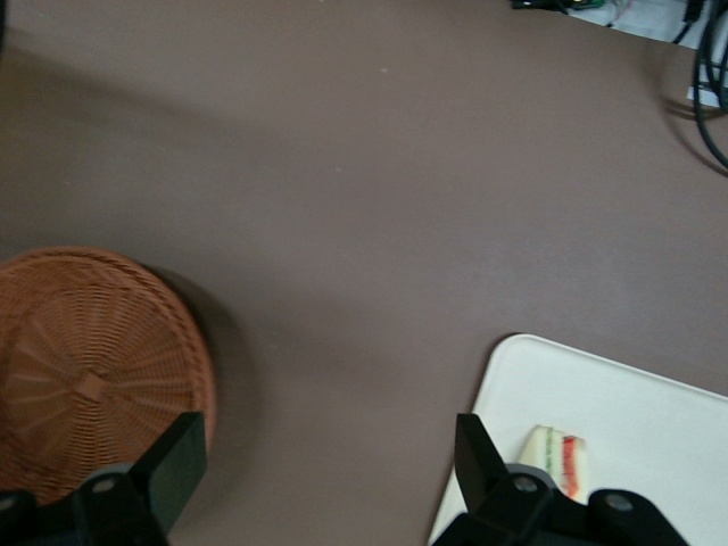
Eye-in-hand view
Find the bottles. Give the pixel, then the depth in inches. I don't see any bottles in this image.
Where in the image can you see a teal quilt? No teal quilt in view, so I can't say.
